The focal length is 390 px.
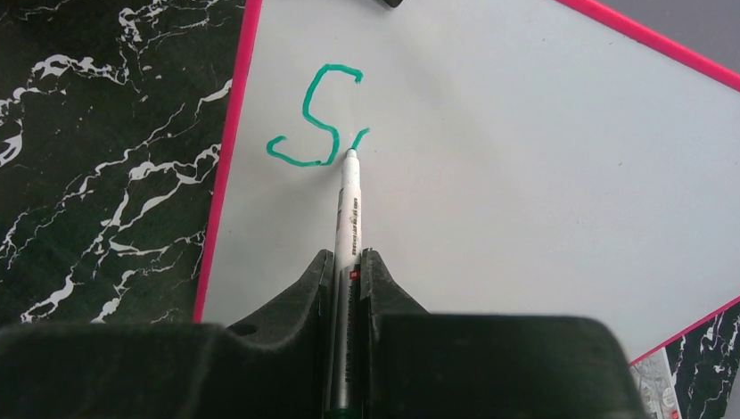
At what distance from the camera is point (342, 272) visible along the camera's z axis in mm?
130

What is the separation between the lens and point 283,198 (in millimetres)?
211

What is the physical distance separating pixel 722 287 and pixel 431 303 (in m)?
0.236

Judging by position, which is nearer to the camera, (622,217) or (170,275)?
(622,217)

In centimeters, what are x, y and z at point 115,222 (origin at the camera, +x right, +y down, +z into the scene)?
(-20.5, 1.0, 30.7)

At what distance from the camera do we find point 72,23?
1.049ft

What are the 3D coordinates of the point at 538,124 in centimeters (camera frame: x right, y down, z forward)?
(8.4, -4.2, 19.3)

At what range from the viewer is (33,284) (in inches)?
11.11

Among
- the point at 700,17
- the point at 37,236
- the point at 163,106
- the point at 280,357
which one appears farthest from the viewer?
the point at 700,17

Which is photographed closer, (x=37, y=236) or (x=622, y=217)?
(x=622, y=217)

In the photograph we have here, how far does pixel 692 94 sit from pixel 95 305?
40.6cm

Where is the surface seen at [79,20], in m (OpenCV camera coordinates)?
(-0.244, -0.158, 0.322)

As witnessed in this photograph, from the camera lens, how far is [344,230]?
0.482 feet

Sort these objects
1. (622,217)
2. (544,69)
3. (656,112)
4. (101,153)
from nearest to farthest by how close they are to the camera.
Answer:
(544,69)
(656,112)
(622,217)
(101,153)

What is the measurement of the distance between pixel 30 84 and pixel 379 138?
0.301 m

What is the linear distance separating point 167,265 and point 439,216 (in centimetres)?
22.9

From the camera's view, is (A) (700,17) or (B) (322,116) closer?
(B) (322,116)

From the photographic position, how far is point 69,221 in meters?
0.297

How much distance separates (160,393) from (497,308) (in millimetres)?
307

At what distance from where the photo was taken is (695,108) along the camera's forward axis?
0.194m

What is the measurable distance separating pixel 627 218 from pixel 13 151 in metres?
0.441

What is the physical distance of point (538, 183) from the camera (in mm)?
219

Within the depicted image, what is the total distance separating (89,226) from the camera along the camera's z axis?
0.987 feet
